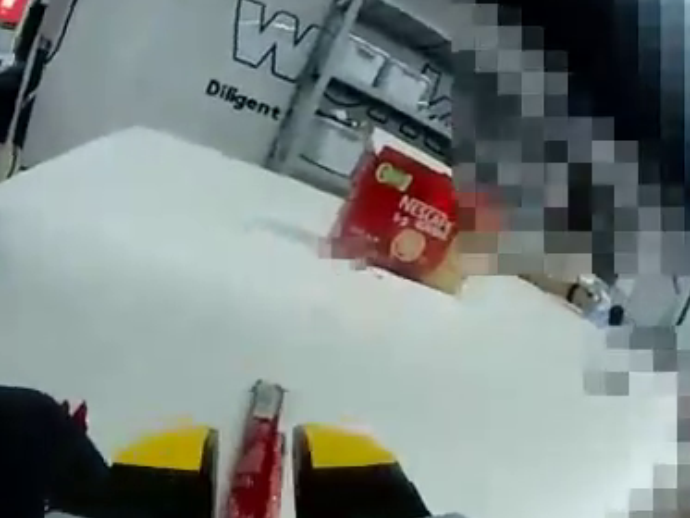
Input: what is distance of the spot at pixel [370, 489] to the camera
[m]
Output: about 0.079 metres
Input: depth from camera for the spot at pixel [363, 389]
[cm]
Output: about 27.9 centimetres
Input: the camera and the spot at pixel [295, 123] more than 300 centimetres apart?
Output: nope
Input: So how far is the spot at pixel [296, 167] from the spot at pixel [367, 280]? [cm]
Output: about 177.7 centimetres
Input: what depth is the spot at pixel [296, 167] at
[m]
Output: about 2.186 metres
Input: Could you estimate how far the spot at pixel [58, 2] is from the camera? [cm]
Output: about 135.0 centimetres
